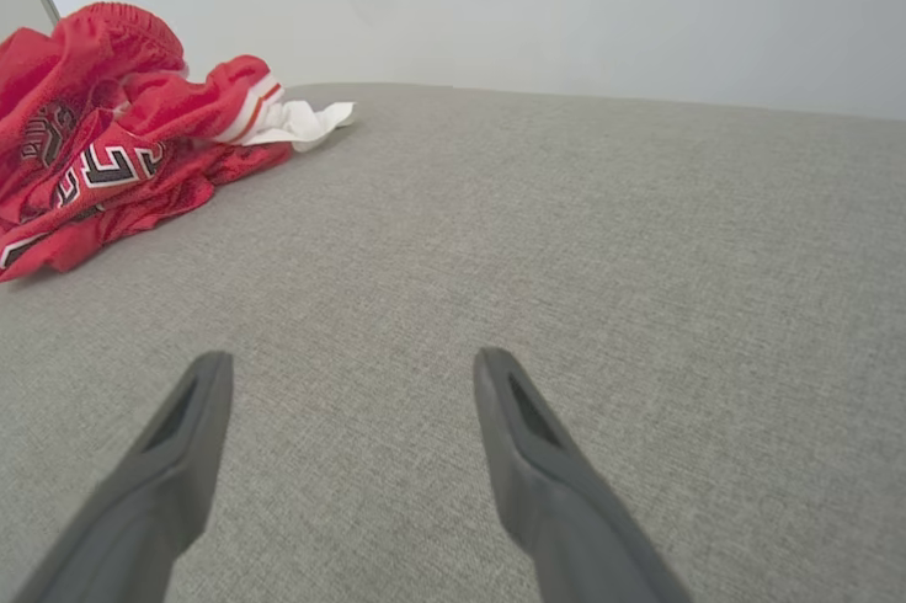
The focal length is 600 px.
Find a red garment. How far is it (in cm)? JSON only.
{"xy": [86, 150], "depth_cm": 33.4}
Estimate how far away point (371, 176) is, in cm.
33.2
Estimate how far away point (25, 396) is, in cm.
27.8
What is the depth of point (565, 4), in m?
0.506
